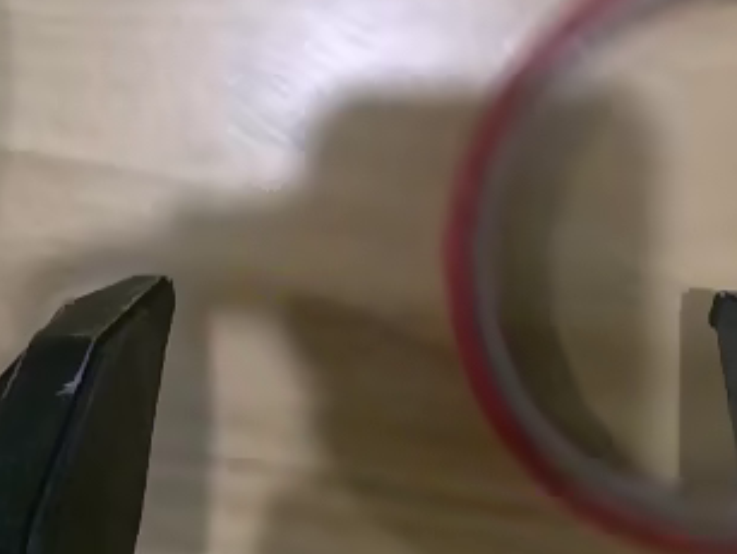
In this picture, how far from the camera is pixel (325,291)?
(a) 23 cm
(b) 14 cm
b
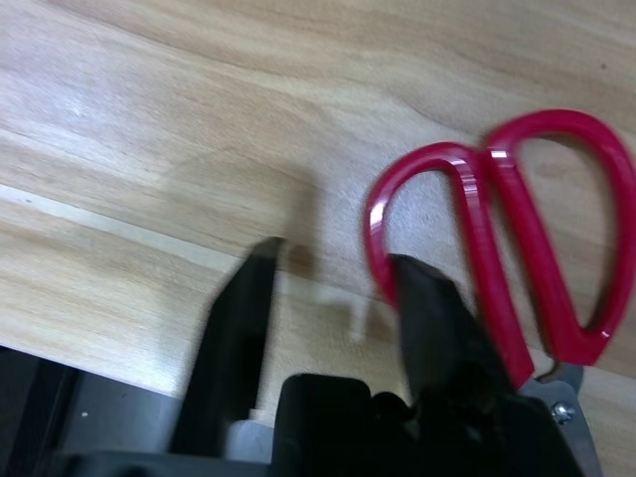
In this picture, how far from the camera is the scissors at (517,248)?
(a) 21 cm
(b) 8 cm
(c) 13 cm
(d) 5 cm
c
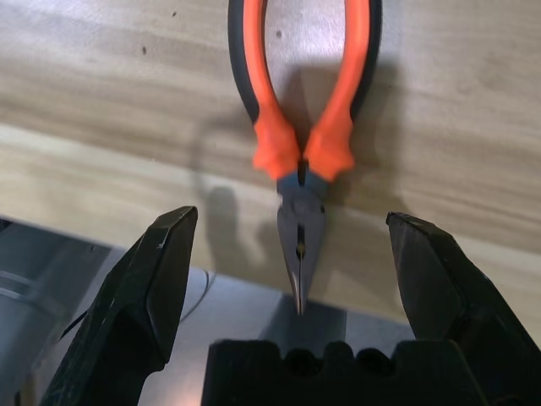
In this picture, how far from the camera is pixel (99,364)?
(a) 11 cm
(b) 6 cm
b
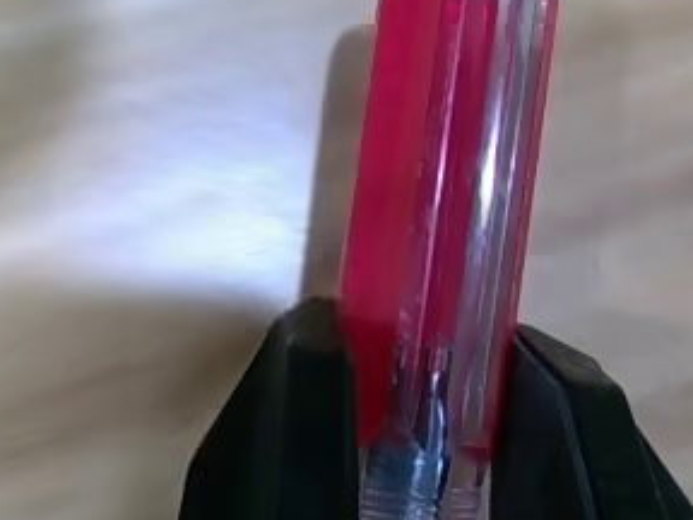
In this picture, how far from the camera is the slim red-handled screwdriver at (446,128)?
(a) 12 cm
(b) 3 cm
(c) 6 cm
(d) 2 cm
a
